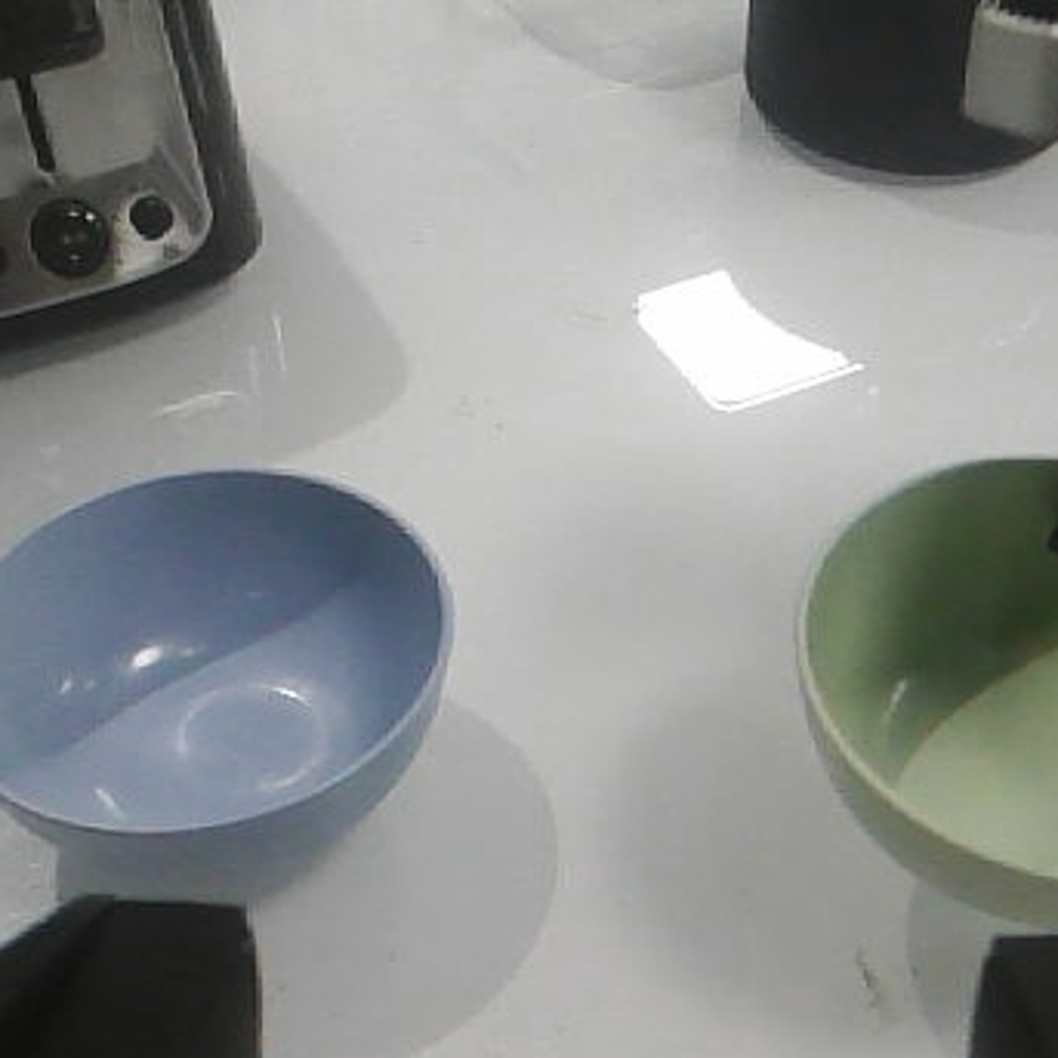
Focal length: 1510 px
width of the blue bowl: 13.1 centimetres
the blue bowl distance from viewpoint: 44.9 centimetres
